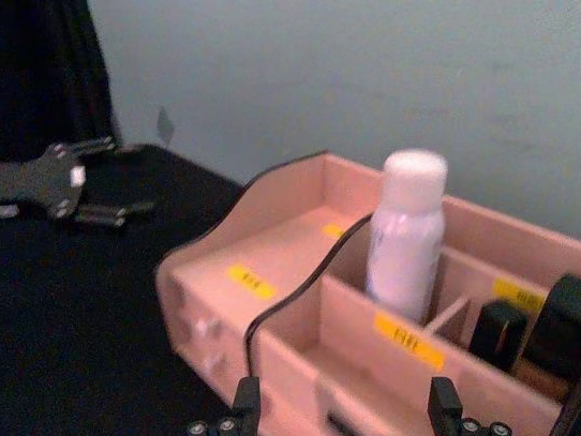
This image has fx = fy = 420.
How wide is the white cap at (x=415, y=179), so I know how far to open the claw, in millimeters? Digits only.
33
